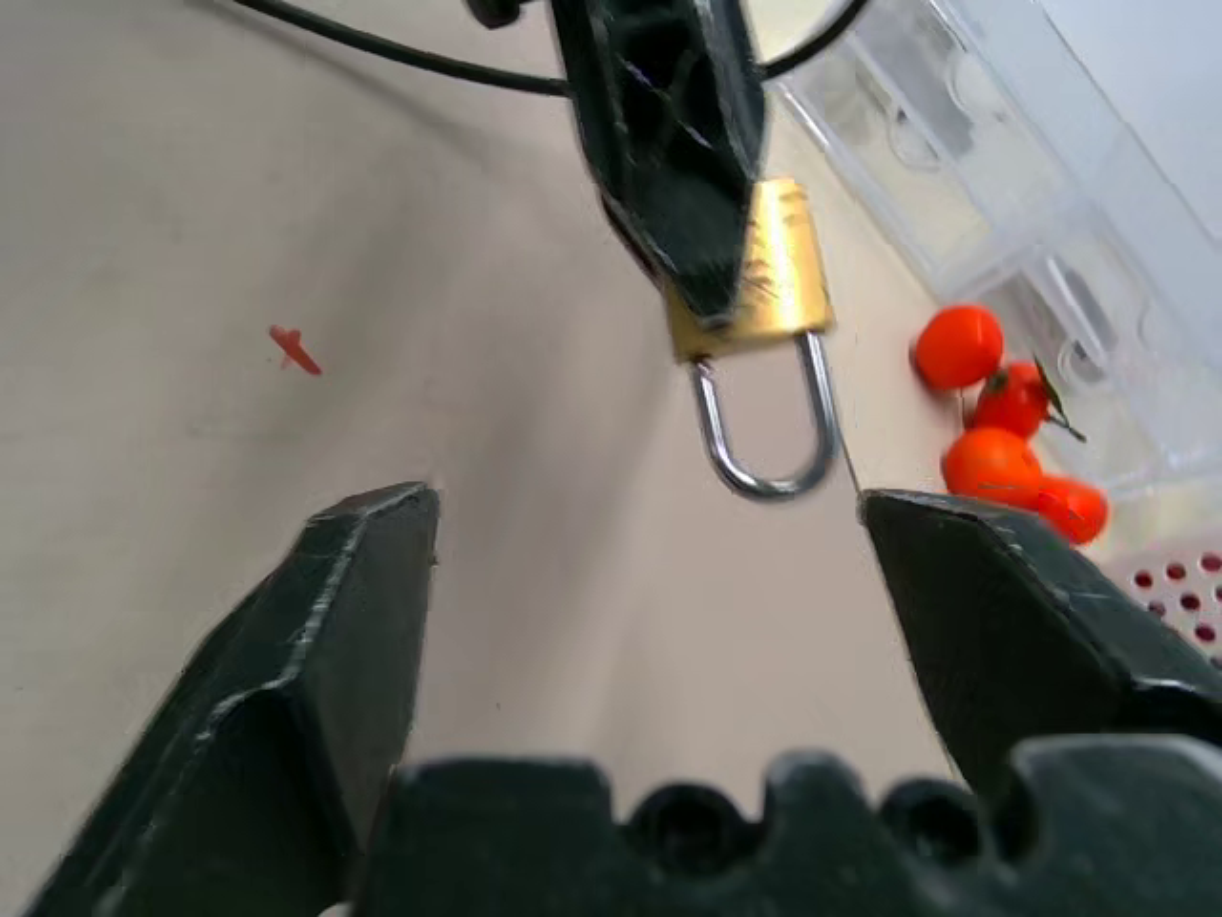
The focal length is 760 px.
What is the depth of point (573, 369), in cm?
24.1
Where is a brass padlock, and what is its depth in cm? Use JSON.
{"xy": [783, 300], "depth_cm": 11.2}
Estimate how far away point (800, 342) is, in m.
0.12
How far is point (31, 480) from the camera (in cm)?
14.3
